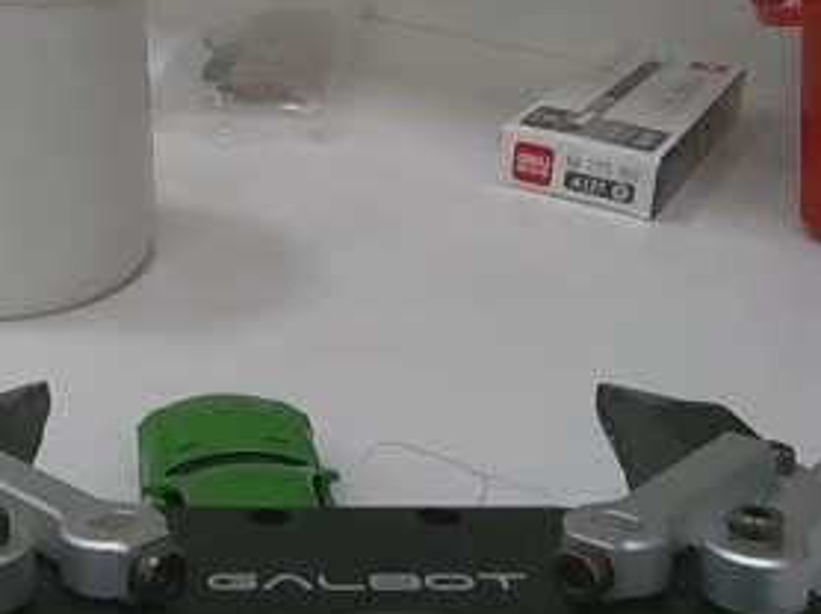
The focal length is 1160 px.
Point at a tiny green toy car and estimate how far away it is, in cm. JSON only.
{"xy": [214, 450], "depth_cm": 22.1}
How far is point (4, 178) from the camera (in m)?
0.30
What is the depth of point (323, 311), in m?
0.33
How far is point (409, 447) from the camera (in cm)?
26.8
